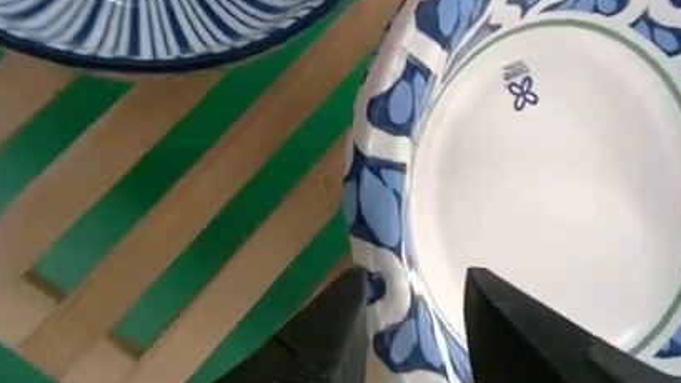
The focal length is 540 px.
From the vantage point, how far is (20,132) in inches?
6.22

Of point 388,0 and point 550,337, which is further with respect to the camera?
point 388,0

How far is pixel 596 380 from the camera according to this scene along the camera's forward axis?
62 mm

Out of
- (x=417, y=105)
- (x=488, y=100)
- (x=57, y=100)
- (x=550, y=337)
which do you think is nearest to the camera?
(x=550, y=337)

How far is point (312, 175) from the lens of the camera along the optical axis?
0.18 meters

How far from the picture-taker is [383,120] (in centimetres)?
12.4

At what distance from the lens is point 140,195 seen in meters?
0.17

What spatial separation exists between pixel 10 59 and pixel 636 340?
0.23 metres

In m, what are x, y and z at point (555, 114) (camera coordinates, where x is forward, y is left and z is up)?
(0.195, -0.079, 0.028)

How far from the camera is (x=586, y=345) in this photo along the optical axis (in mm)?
71

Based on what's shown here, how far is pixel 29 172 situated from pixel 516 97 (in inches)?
6.14

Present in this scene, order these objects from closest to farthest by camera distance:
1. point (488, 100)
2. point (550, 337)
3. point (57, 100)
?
point (550, 337), point (57, 100), point (488, 100)

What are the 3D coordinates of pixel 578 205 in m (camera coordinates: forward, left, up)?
(0.199, -0.090, -0.005)

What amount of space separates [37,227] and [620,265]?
0.654 feet

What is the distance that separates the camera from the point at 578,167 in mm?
199

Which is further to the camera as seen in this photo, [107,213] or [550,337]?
[107,213]

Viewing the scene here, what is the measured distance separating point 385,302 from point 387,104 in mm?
45

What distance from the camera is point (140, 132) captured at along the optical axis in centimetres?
16.7

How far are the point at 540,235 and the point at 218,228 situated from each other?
0.11 metres

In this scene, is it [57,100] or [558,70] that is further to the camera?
[558,70]

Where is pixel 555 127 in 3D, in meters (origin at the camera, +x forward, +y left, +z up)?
(0.196, -0.079, 0.024)

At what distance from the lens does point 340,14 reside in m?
0.18

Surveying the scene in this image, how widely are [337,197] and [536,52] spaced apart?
85mm
